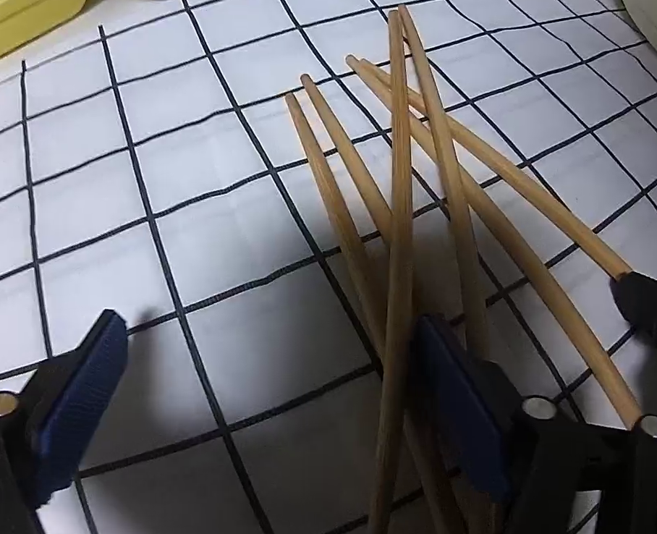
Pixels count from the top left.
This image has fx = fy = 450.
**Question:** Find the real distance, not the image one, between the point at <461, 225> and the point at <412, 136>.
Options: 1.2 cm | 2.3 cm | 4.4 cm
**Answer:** 4.4 cm

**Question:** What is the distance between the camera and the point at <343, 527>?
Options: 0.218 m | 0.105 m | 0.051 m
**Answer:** 0.105 m

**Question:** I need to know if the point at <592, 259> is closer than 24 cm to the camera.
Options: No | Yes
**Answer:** Yes

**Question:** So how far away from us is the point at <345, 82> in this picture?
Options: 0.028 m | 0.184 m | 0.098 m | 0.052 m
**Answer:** 0.184 m

